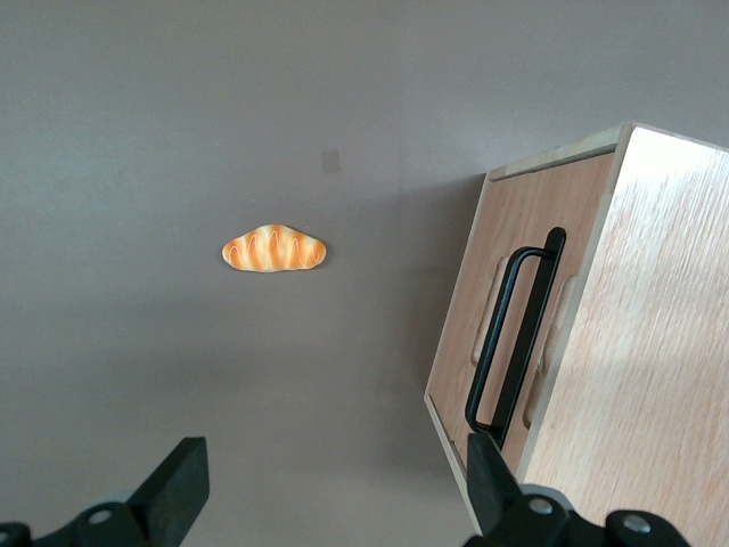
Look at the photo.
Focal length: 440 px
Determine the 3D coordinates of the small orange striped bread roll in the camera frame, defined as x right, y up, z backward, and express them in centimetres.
(-12.2, 4.2, -57.8)
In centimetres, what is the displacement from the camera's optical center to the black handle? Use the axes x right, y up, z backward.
(15.1, 2.0, -36.3)
